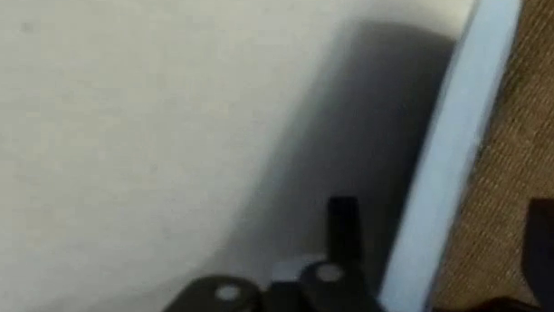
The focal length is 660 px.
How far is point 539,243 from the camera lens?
0.502ft

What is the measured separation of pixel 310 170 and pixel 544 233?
5.9cm

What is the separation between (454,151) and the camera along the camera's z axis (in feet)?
0.386

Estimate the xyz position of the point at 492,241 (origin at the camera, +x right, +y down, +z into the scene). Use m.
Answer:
(0.121, 0.048, 0.364)

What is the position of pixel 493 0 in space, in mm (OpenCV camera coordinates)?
(40, -29, 120)

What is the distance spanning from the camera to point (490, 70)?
0.118 meters

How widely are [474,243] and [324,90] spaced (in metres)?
0.228

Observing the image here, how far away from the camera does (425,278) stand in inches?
4.59

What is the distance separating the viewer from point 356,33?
16.1cm

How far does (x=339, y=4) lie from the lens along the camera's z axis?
6.17 inches

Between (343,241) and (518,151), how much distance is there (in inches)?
9.36

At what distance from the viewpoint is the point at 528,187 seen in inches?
14.13

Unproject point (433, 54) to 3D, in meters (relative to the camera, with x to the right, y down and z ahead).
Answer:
(0.041, -0.027, 0.174)

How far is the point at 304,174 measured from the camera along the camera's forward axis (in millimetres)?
169

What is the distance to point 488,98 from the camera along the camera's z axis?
4.79 inches

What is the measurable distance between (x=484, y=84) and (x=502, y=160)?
0.242 metres
